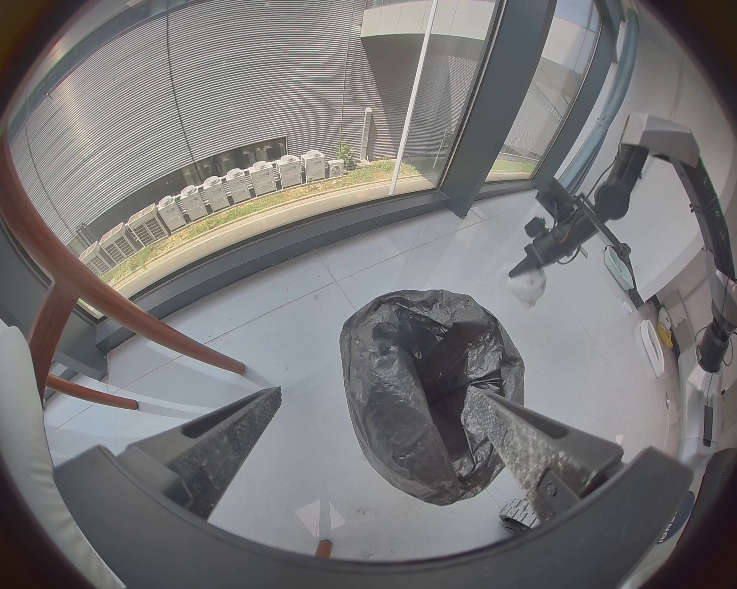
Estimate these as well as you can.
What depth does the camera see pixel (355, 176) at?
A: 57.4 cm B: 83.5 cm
A
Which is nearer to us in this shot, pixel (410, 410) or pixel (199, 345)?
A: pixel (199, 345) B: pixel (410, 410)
B
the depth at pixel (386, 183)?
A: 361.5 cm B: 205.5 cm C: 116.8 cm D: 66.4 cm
D
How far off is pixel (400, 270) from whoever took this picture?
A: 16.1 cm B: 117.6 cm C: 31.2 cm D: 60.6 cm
D
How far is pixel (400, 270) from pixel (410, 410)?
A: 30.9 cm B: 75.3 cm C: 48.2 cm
C
